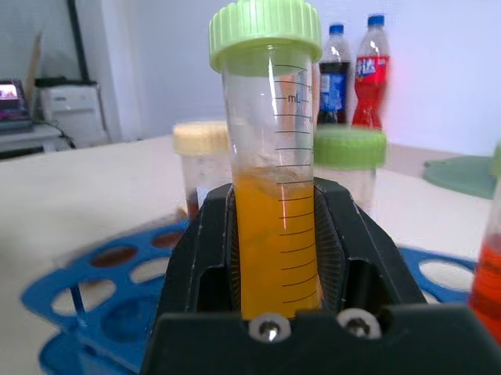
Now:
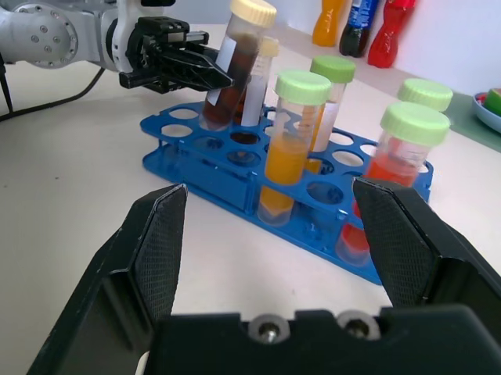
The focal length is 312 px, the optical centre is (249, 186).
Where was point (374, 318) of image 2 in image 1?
on the gripper
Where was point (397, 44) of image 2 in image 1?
[379, 119]
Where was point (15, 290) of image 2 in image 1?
out of view
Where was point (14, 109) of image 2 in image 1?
out of view
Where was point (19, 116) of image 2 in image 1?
out of view
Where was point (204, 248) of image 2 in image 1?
out of view
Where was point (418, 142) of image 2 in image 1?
moved
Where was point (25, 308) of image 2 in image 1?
out of view
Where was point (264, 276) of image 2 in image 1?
out of view
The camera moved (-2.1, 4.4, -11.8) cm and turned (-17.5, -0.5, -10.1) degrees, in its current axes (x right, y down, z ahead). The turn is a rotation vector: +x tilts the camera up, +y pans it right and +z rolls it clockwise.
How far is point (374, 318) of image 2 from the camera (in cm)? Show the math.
Same point in image 1: it moves with the camera, so can't triangulate
Estimated depth ≈ 5.2 cm
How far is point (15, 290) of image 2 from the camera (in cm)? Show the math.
Same point in image 1: out of view, so can't triangulate
Estimated depth ≈ 18.5 cm
